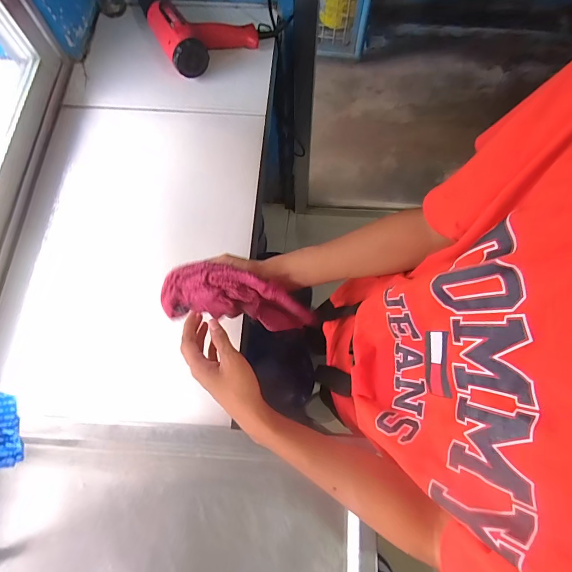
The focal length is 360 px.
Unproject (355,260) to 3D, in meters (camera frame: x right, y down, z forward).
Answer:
(0.090, -0.033, 0.464)

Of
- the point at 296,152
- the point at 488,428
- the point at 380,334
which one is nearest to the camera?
the point at 488,428

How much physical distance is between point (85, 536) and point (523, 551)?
20.25 inches

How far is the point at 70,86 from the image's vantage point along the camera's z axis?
79.3 centimetres

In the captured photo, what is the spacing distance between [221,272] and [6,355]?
1.318 ft

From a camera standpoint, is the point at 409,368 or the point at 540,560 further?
the point at 409,368

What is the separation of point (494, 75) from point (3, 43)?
262.6cm

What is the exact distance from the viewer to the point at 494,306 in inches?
10.31

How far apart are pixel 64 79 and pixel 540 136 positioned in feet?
2.929

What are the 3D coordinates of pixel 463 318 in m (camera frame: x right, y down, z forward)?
(0.146, 0.027, 0.295)

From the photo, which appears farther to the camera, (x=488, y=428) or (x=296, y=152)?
(x=296, y=152)

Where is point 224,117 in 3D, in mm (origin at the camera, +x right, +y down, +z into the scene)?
(-125, -340, 727)

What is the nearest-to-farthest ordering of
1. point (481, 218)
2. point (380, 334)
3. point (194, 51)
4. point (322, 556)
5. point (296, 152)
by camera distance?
point (481, 218)
point (380, 334)
point (322, 556)
point (194, 51)
point (296, 152)

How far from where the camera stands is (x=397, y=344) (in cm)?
40.1

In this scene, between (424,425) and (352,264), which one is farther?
(352,264)

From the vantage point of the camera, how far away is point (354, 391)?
1.396ft

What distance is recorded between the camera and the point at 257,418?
0.410 m

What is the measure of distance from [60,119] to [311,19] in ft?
2.040

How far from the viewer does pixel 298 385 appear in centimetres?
115.1

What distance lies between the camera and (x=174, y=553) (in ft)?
1.559

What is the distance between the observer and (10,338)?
0.603 meters

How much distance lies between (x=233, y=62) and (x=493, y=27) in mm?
2255

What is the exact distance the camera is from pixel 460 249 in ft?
1.095
